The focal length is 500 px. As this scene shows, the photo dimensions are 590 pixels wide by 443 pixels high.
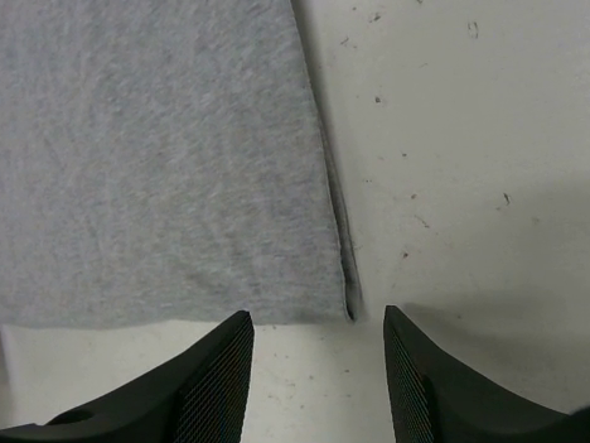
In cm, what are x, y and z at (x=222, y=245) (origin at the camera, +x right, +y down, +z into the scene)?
(-3.0, 1.0, 20.9)

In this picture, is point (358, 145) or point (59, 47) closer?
point (358, 145)

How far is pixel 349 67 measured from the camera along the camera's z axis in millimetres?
154

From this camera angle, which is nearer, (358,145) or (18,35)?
(358,145)

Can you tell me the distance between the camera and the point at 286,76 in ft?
0.567

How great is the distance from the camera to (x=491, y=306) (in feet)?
0.426

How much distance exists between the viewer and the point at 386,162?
149 millimetres

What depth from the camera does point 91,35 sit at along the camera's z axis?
264 mm

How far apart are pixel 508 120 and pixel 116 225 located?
21.1 centimetres

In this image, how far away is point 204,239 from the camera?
21.7 cm

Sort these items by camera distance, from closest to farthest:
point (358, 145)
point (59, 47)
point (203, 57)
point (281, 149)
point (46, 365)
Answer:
point (358, 145)
point (281, 149)
point (203, 57)
point (59, 47)
point (46, 365)

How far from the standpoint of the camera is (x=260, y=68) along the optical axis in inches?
7.14

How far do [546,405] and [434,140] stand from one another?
0.077 meters

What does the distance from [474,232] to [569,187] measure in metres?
0.027

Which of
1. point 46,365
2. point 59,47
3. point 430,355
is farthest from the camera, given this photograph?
point 46,365

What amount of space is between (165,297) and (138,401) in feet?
0.547

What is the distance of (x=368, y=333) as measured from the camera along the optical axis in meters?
0.160

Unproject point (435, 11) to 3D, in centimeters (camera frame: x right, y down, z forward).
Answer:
(3.8, -5.6, 13.3)

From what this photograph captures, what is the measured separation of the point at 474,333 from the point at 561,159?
52 millimetres

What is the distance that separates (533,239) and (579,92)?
0.036 m

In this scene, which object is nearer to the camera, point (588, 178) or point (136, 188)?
point (588, 178)

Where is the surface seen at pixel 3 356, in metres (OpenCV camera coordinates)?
(-0.261, 0.121, 0.454)

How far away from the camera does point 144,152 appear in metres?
0.242
